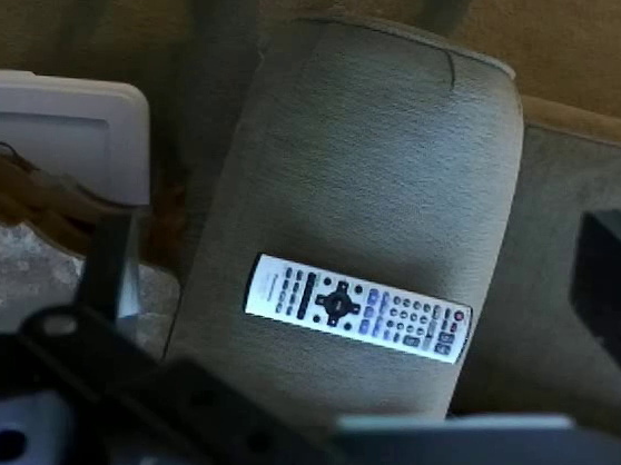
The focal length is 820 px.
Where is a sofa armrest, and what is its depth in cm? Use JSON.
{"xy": [380, 156], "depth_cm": 70.0}
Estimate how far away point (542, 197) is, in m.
1.00
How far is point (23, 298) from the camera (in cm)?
85.6
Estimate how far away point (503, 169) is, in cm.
73.5
